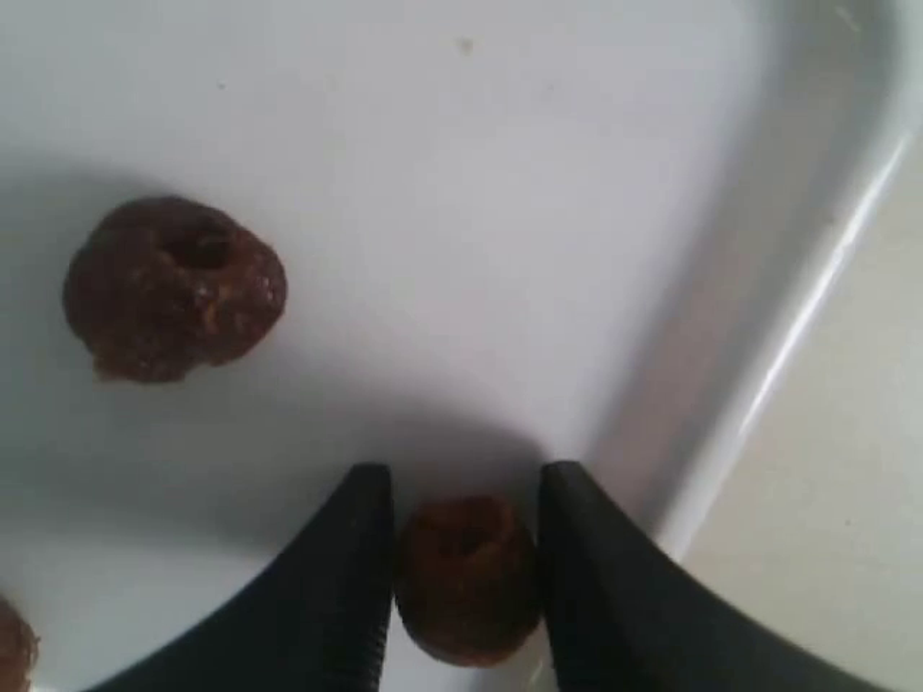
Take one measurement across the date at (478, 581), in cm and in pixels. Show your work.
True size ~ 2.2 cm
Endpoints: (395, 586), (536, 578)
Size in the image = sqrt((536 - 395)**2 + (586 - 578)**2) = 141 px
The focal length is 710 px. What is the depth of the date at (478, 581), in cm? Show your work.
Distance = focal length * true size / size in the image = 710 * 2.2 / 141 = 11.1 cm
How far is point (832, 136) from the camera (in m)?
0.11
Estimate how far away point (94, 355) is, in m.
0.09
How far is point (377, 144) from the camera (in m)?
0.11
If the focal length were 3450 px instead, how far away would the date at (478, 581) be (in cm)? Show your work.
Distance = focal length * true size / size in the image = 3450 * 2.2 / 141 = 53.8 cm
